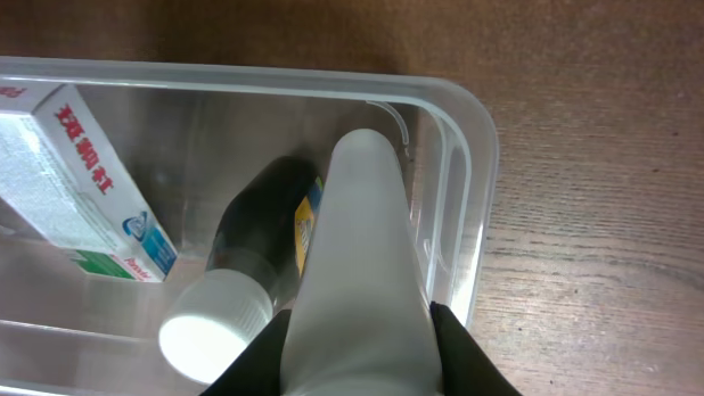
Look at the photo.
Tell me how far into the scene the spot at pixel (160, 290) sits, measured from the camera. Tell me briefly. 0.251 m from the camera.
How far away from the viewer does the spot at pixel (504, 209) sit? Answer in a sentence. Its depth is about 0.203 m.
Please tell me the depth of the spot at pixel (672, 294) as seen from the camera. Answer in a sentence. The depth is 0.211 m.
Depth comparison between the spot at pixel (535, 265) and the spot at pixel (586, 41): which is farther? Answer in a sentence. The spot at pixel (535, 265) is deeper.
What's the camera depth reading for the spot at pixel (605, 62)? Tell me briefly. Close to 0.171 m.
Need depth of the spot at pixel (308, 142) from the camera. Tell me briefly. 0.201 m.
